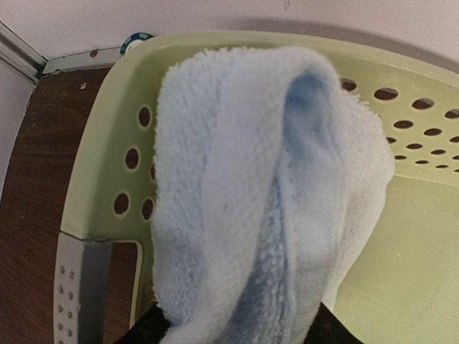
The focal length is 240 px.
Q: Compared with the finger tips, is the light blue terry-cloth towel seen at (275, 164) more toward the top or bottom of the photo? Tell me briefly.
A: The light blue terry-cloth towel seen at (275, 164) is nearer the top of the photo than the finger tips.
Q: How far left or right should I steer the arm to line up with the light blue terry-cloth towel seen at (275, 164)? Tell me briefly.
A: Just about 8 mm right.
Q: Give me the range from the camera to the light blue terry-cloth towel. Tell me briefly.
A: Roughly 57 mm.
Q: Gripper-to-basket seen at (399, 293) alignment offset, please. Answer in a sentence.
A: Jog 93 mm right and 17 mm down.
